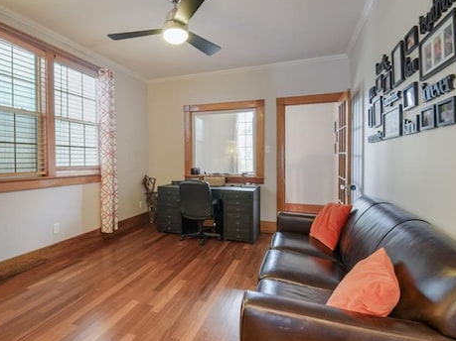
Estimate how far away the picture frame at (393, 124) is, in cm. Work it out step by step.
Edge pixels: (392, 108), (392, 138)
True size ≈ 22.3 cm
Apparent size = 138 − 108 = 30 px
Focal length ≈ 260 px
Depth = focal length × true size / apparent size = 260 × 22.3 / 30 = 193.3 cm
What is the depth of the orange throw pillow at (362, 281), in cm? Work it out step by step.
Edge pixels: (327, 299), (399, 299)
True size ≈ 29.1 cm
Apparent size = 399 − 327 = 72 px
Depth = focal length × true size / apparent size = 260 × 29.1 / 72 = 105.1 cm
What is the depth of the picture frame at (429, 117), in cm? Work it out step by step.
Edge pixels: (427, 107), (428, 129)
True size ≈ 12.1 cm
Apparent size = √((428 − 427)² + (129 − 107)²) = 22 px
Depth = focal length × true size / apparent size = 260 × 12.1 / 22 = 143.0 cm
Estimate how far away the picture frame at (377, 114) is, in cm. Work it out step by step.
Edge pixels: (377, 97), (377, 127)
True size ≈ 26.8 cm
Apparent size = 127 − 97 = 30 px
Depth = focal length × true size / apparent size = 260 × 26.8 / 30 = 232.3 cm
